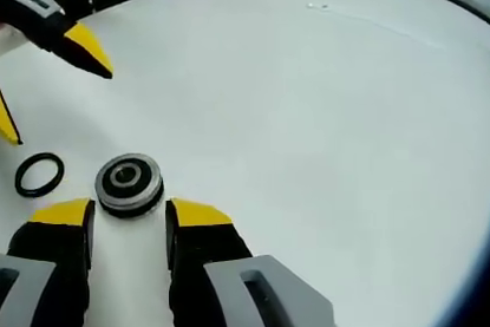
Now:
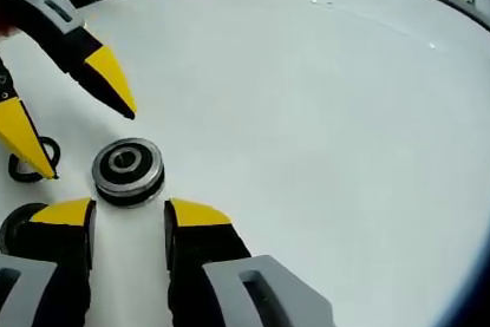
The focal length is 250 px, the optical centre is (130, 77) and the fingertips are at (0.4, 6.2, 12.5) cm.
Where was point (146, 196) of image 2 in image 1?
[146, 209]
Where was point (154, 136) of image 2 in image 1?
[151, 147]
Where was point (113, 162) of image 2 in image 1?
[115, 177]
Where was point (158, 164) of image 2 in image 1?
[157, 178]
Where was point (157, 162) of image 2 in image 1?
[156, 175]
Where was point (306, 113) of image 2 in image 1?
[301, 120]
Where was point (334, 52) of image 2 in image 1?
[330, 56]
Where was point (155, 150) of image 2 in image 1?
[153, 165]
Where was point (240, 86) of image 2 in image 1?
[236, 95]
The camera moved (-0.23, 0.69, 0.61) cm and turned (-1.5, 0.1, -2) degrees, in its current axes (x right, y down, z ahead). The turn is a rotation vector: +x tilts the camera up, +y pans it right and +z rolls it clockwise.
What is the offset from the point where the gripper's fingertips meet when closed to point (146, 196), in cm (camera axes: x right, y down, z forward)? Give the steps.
In image 1: (146, 209)
Lens distortion: too large to triangulate
Estimated depth: about 12.8 cm
Right of the camera: about 0.9 cm
Down from the camera: about 6.7 cm
Offset = (right, down, depth) - fingertips = (0.9, 6.7, 12.8) - (0.4, 6.2, 12.5) = (0.5, 0.5, 0.3) cm
Between the fingers? yes
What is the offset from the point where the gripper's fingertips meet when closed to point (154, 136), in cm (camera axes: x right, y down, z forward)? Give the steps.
In image 1: (151, 147)
Lens distortion: small
With the camera's turn undone = (151, 147) rotated by (1.5, -0.1, 2) degrees = (148, 141)
Parallax in x = 148 - 154 = -6 px, too small to triangulate
Estimated depth: about 18.0 cm
Right of the camera: about 1.8 cm
Down from the camera: about 4.4 cm
Offset = (right, down, depth) - fingertips = (1.8, 4.4, 18.0) - (0.4, 6.2, 12.5) = (1.4, -1.8, 5.5) cm
Between the fingers? no
